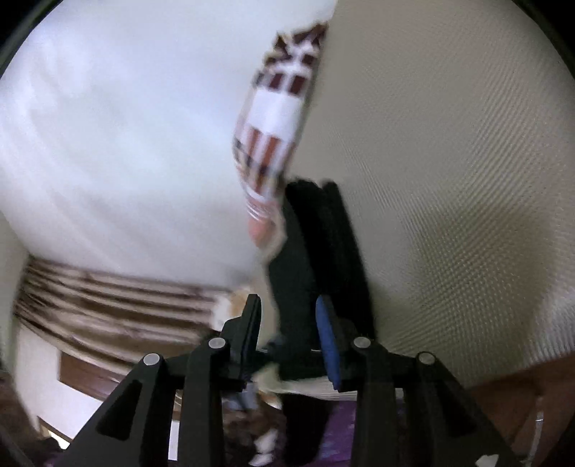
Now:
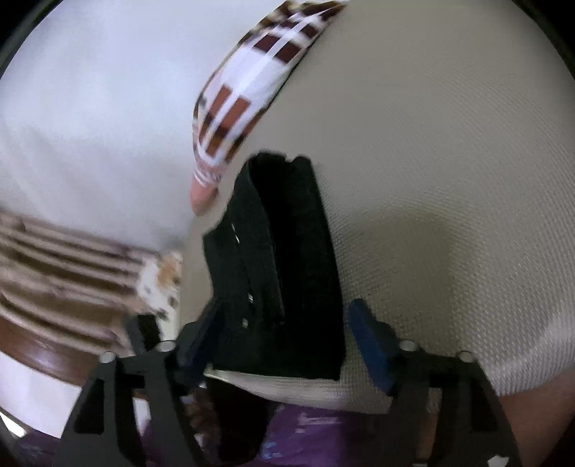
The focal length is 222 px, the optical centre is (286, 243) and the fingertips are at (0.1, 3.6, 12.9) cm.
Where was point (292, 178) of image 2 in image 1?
[323, 200]
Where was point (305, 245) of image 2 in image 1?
[337, 255]
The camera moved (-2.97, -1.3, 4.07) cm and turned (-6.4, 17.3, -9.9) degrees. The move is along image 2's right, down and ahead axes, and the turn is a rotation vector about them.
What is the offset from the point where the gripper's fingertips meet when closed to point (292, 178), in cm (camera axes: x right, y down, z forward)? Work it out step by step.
Same point in image 1: (323, 200)
Lens distortion: small
Without the rotation = (323, 200) rotated by (6.4, -17.3, 9.9) degrees = (265, 175)
Shift in x = 265 - 292 = -27 px
Pixels from centre = 265 - 286 = -21 px
Depth = (focal length * move right - pixels from centre * move ahead) / shift = (222 * (-2.97) - (-21) * 4.07) / (-27) = (-659.34 - (-85.47)) / (-27) = -573.87 / (-27) = 21.3 cm
Right of the camera: about 0.6 cm
Down from the camera: about -6.5 cm
Offset = (right, down, depth) - fingertips = (0.6, -6.5, 21.3) - (0.1, 3.6, 12.9) = (0.5, -10.1, 8.4) cm
Between the fingers? no
